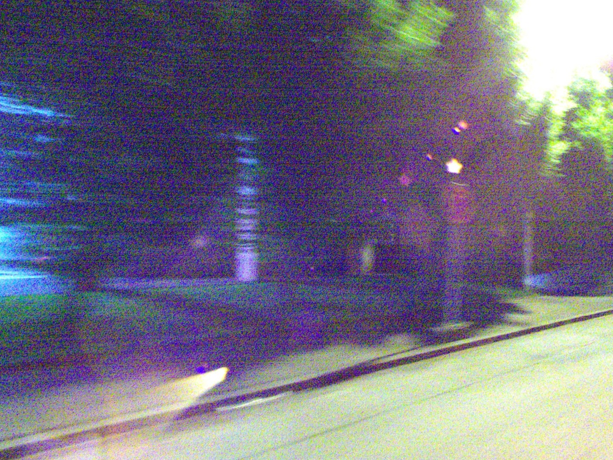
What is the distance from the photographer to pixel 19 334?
685cm

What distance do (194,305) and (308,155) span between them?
3.87 metres

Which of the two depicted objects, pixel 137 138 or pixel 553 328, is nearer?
pixel 137 138

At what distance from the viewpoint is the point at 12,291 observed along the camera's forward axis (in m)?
10.4

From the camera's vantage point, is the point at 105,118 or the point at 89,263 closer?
the point at 105,118

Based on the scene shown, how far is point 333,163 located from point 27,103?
4395 mm

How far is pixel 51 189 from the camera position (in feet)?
19.9

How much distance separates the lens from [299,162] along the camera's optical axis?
792cm

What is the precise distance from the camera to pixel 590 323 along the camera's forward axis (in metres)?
9.11

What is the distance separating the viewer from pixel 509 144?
11013 mm

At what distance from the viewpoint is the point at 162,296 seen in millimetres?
10117

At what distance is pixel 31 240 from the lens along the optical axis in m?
7.06

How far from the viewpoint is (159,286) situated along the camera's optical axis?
11576 mm

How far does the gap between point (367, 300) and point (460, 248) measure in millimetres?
2811

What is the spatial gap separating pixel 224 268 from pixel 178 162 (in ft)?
43.1

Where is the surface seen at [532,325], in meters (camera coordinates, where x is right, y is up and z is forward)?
(4.32, -1.75, 8.49)

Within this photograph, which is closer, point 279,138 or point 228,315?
point 279,138

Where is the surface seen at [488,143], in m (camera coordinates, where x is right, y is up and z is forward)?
(4.40, 2.00, 10.87)

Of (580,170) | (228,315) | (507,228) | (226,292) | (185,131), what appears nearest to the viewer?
(185,131)

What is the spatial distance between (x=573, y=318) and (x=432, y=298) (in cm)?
321

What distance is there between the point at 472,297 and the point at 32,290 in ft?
35.4

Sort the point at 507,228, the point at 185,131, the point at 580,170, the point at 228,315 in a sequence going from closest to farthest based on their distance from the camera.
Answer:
the point at 185,131, the point at 228,315, the point at 507,228, the point at 580,170

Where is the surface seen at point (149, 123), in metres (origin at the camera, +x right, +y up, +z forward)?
(-1.96, 1.28, 5.91)
